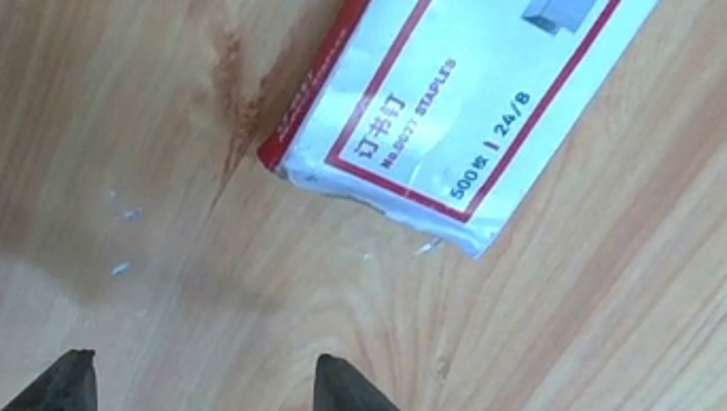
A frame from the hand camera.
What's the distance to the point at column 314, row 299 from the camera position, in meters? 0.165
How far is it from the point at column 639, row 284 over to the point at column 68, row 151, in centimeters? 10.7
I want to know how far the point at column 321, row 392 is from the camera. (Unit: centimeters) 13.2
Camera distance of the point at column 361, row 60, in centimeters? 13.5
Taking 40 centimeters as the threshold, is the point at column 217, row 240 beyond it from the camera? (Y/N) N
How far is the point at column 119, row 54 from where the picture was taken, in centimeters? 13.7
